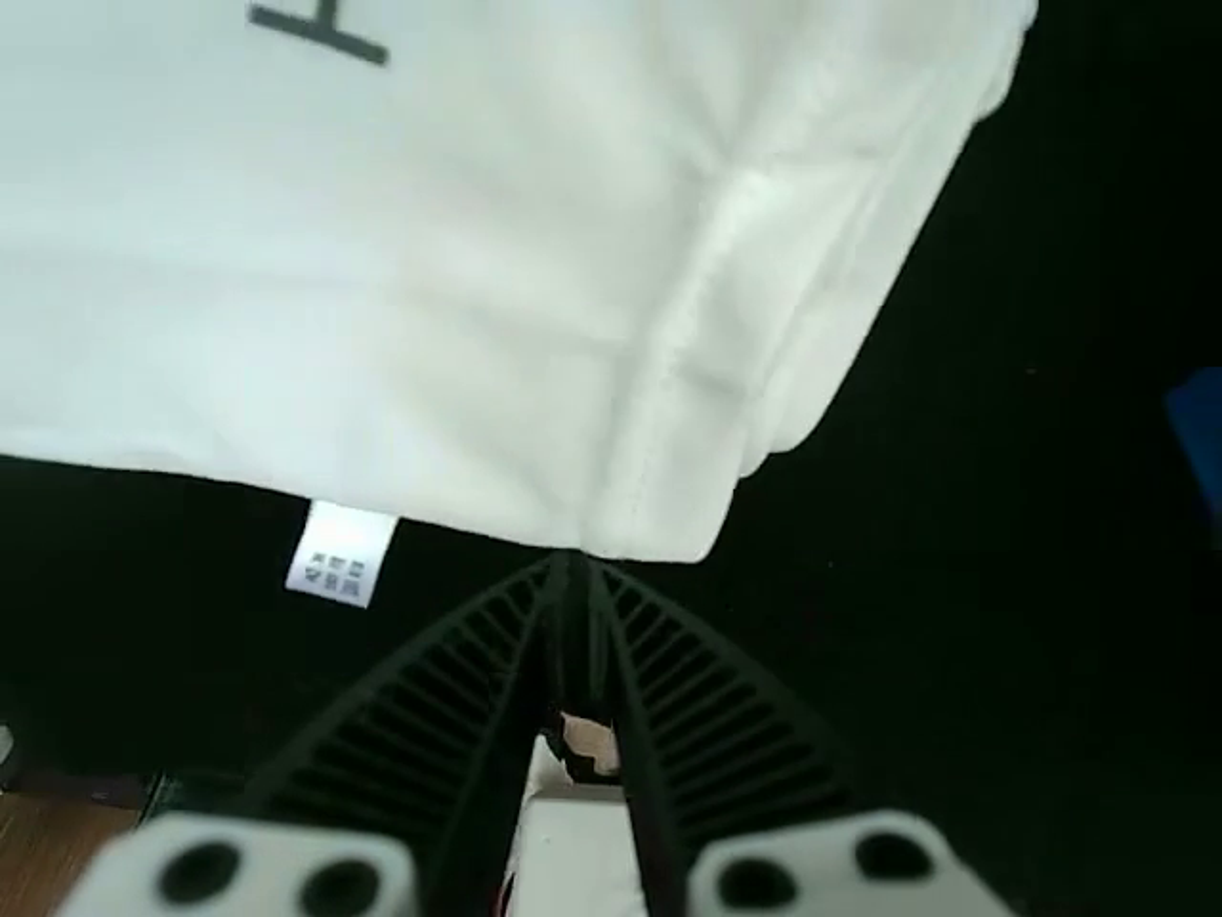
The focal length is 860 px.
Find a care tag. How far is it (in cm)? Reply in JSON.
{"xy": [335, 570], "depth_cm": 21.7}
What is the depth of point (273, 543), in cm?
21.2
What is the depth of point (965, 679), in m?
0.22
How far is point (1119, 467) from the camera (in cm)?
17.8
